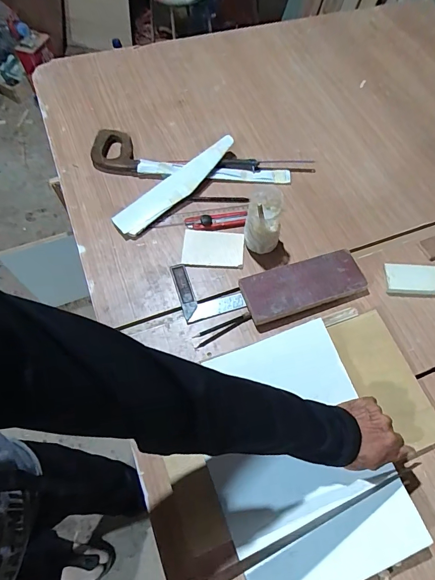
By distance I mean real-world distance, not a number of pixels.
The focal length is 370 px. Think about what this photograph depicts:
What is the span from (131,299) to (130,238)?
0.406 feet

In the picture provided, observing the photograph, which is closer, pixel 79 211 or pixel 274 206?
pixel 274 206

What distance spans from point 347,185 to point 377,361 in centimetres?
37.7

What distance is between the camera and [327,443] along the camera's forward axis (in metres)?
0.432

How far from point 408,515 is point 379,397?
0.519 feet

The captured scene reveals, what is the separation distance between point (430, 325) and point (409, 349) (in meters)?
0.067

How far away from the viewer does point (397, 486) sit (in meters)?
0.452

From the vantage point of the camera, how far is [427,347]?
1.918ft

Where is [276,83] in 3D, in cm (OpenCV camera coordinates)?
(14.5, -49.0, 89.5)

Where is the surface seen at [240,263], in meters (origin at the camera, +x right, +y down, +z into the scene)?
(0.043, -0.046, 0.665)

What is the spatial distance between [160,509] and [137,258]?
40.7 cm

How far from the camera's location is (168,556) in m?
0.454

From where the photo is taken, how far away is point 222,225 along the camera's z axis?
70.6cm

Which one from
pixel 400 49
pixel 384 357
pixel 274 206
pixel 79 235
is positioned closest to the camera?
pixel 384 357

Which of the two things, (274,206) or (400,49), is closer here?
(274,206)

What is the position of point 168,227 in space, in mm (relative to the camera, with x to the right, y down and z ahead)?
(-90, -115, 710)

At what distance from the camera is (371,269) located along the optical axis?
0.646m

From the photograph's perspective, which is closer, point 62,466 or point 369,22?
point 62,466

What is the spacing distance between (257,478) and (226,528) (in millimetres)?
73

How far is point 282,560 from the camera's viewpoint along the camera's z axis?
0.434 metres

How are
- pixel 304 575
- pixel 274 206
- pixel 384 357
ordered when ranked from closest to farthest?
pixel 304 575, pixel 384 357, pixel 274 206

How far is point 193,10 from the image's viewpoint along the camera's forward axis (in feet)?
7.552

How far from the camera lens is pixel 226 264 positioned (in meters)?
0.664
